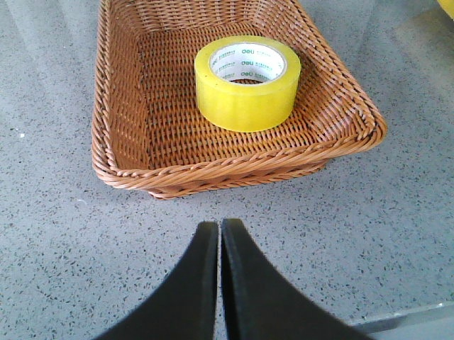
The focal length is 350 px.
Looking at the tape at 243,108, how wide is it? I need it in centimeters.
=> 10.2 cm wide.
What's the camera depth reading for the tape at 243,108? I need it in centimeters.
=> Estimated at 33.6 cm.
